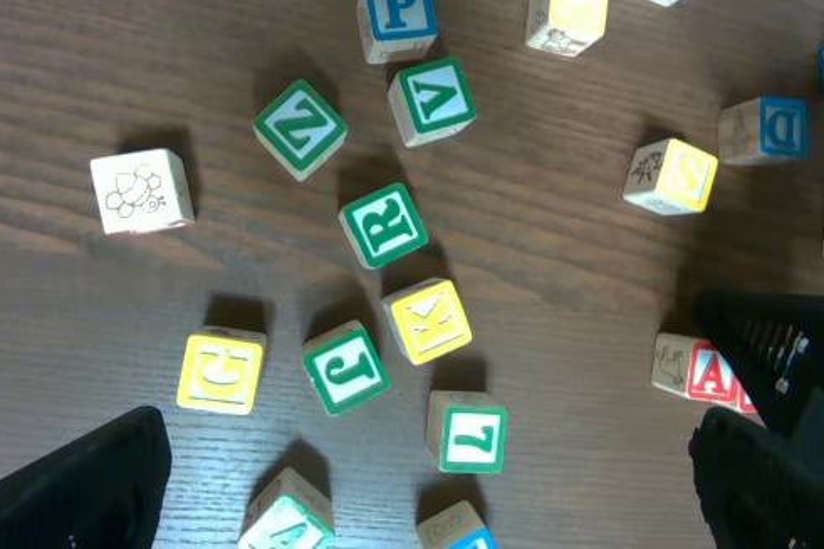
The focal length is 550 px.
**Pushing the yellow block at 222,371 leftward: does that bring it nearer the image centre?**
no

**Sweeping a vertical line from the image's left edge toward its right, would it reach the green-lettered block at 470,437 before the yellow block at 222,371?**
no

